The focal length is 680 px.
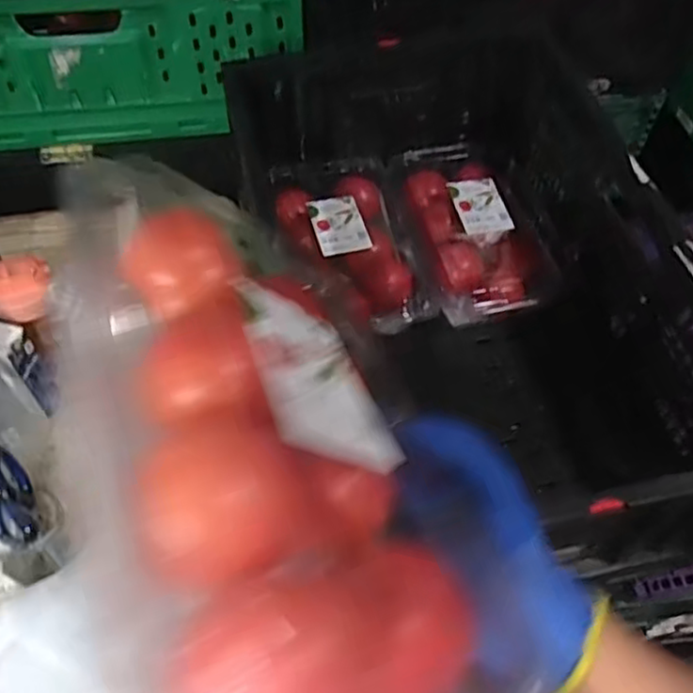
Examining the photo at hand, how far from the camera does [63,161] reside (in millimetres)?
1016

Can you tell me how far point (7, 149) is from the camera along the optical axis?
98.4cm

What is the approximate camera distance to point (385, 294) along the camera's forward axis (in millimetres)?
805

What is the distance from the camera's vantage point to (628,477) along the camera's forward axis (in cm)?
72.8

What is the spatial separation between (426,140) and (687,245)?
1.331 ft

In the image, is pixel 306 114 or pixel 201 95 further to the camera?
pixel 201 95

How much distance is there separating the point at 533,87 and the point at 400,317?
32.2 centimetres

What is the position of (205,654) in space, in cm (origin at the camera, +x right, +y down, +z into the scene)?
(-4.6, 10.1, 21.9)

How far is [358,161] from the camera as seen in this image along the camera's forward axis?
908 mm

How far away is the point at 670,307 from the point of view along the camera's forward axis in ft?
2.177

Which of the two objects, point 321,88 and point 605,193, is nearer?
point 605,193

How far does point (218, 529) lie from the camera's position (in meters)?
0.234

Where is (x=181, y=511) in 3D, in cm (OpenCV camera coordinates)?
(-5.7, 5.7, 23.2)

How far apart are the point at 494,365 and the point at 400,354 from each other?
11.6 centimetres

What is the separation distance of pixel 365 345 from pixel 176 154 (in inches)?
18.28

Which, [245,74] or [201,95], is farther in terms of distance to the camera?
[201,95]

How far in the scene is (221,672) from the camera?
218 millimetres

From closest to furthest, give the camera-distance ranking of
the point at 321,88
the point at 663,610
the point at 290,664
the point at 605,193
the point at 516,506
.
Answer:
the point at 290,664 < the point at 516,506 < the point at 605,193 < the point at 321,88 < the point at 663,610

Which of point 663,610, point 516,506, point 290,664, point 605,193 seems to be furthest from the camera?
point 663,610

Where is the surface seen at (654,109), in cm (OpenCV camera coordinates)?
(52.7, -40.4, 117.1)

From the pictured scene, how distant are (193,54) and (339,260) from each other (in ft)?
1.198

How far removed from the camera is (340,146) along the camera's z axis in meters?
0.895

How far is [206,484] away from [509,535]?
0.148 meters
